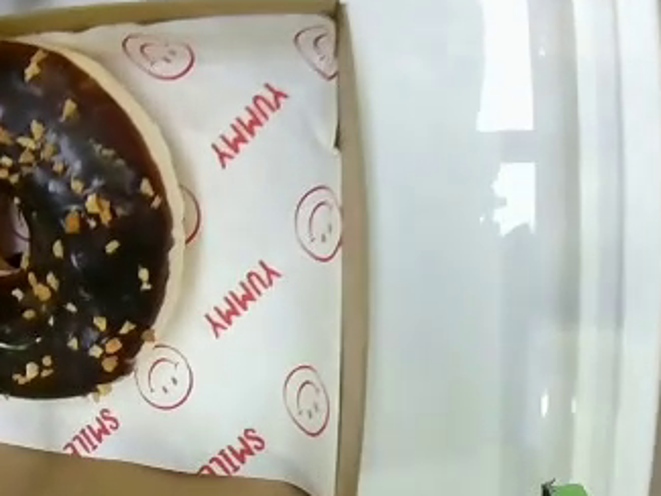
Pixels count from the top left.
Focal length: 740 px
For this image, determine the depth of the surface at [96, 415]. [metres]
Answer: Roughly 0.201 metres from the viewpoint.
0.1 metres: is the surface at [186, 188] farther than that from the camera?
Answer: yes
Can you estimate how far the surface at [251, 464] is from the surface at [452, 348]? [metres]
Answer: Close to 0.064 metres.
